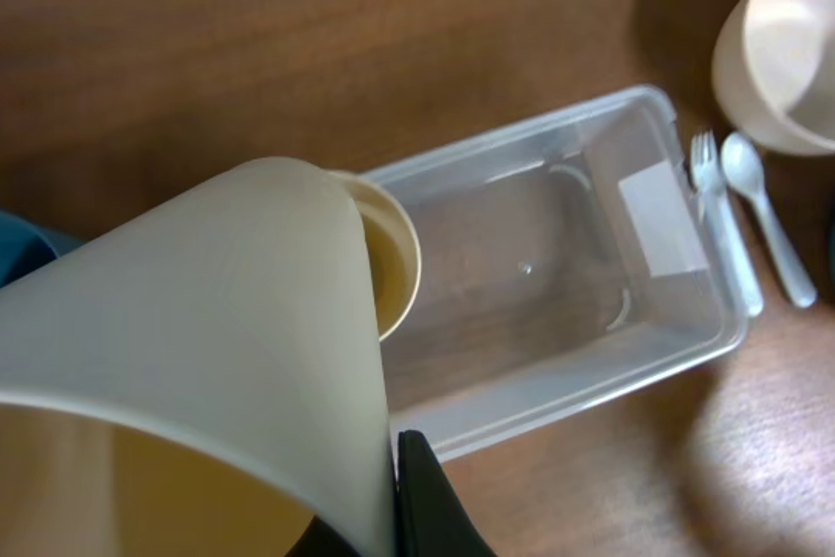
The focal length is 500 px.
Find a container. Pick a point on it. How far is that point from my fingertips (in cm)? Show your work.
Where the fingertips would meet: pixel (391, 457), depth: about 9.5 cm
Container: pixel (577, 302), depth: about 42.3 cm
Forward = object depth - fingertip depth = 42.3 - 9.5 = 32.8 cm
Right of the fingertips: about 15.4 cm
Down from the fingertips: about -1.5 cm
Total distance = sqrt(forward^2 + right^2 + down^2) = sqrt(32.8^2 + 15.4^2 + (-1.5)^2) = 36.3 cm
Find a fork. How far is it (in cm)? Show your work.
Position in the image: (705, 164)
Opposite edges: (695, 137), (750, 316)
Size in pixels = sqrt((750 - 695)^2 + (316 - 137)^2) = 187 px
Physical size: about 16.1 cm
Distance = focal length * physical size / size in pixels = 500 * 16.1 / 187 = 43.0 cm
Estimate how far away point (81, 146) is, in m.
0.41
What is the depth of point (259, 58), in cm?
42.3
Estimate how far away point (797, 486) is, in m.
0.42
